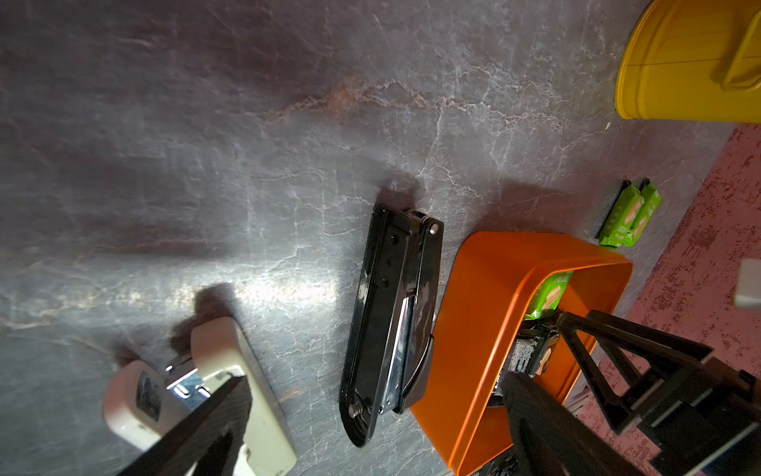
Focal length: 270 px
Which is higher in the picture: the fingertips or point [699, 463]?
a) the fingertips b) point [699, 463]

a

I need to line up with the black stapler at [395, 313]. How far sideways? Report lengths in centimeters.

Right 1.1 centimeters.

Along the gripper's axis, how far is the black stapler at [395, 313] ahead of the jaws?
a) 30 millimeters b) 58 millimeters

b

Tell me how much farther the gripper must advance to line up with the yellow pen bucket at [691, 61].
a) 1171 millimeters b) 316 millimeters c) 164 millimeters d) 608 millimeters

c

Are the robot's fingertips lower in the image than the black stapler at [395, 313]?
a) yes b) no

a

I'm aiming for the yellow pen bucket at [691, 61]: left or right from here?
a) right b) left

a

